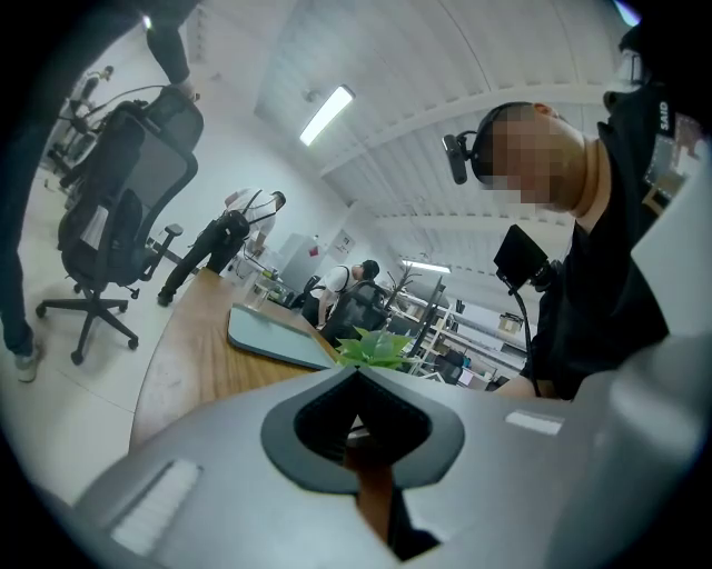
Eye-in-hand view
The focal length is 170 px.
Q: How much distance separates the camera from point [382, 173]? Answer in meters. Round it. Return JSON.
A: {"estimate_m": 2.23}
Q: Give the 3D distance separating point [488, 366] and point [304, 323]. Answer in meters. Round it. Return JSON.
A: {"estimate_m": 4.35}
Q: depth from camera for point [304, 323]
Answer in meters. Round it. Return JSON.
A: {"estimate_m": 0.85}
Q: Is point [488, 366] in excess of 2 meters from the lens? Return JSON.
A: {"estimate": true}
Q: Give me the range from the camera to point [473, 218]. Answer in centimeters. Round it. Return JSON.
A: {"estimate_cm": 197}
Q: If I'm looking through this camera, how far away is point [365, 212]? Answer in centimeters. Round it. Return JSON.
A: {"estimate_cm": 349}
